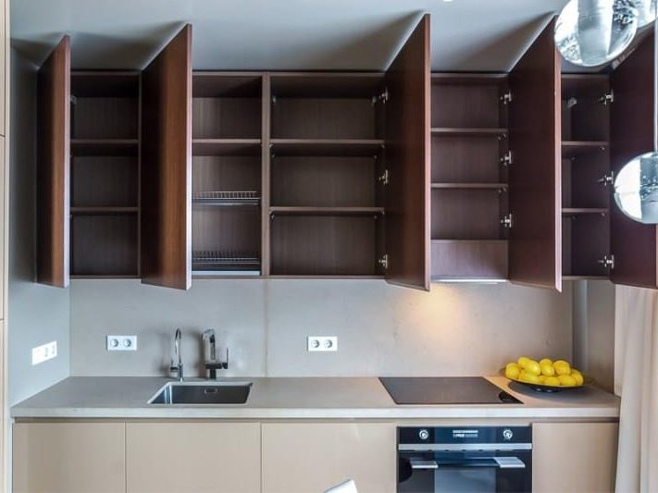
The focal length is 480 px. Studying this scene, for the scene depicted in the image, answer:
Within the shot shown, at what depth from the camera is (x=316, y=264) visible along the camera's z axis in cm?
249

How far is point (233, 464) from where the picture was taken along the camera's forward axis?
2005 millimetres

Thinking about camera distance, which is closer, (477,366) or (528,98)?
(528,98)

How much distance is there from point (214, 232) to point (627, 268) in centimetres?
186

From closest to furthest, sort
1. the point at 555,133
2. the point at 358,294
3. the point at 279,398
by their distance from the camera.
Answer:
the point at 555,133
the point at 279,398
the point at 358,294

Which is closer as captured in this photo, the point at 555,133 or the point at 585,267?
the point at 555,133

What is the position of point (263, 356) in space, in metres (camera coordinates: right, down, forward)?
(-0.35, 0.58, 2.54)

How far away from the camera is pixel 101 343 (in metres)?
2.50

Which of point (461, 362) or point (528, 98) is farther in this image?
point (461, 362)

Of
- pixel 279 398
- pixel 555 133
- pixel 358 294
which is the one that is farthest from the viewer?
pixel 358 294

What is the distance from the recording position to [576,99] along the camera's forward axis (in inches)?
93.5

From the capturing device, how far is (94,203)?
2454 millimetres

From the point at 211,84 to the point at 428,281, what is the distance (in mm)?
1408

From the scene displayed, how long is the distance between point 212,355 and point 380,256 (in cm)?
99

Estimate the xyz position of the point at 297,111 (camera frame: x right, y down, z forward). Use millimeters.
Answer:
(-164, -699, 2507)

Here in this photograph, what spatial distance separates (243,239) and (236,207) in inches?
6.5

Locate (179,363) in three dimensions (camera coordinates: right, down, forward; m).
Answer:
(-0.76, 0.60, 2.44)

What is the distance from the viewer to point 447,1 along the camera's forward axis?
1738 millimetres

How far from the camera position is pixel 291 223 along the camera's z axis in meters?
2.49

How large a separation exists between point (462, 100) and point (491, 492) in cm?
183

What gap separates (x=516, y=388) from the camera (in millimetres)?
2339

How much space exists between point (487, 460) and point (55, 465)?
179 centimetres

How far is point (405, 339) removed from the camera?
8.44 feet
